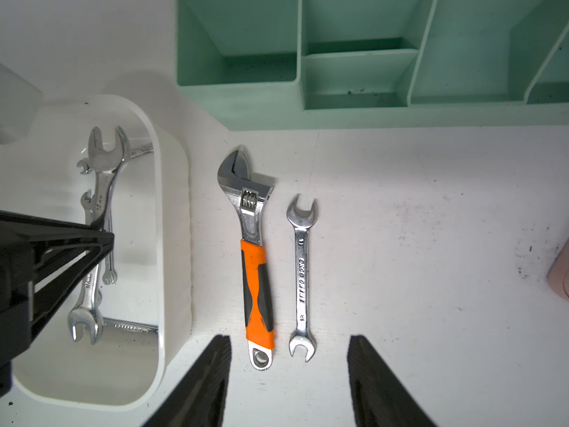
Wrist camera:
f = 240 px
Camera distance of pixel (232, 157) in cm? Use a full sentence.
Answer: The depth of pixel (232, 157) is 23.1 centimetres.
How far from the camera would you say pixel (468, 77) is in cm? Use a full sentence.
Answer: The camera is separated from pixel (468, 77) by 20.6 centimetres.
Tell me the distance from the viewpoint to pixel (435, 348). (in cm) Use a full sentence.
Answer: The distance between the lens and pixel (435, 348) is 22.4 centimetres.
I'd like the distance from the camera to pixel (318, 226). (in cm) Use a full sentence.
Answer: The camera is separated from pixel (318, 226) by 23.4 centimetres.
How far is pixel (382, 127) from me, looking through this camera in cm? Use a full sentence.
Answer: In this image, the depth of pixel (382, 127) is roughly 22.3 centimetres.
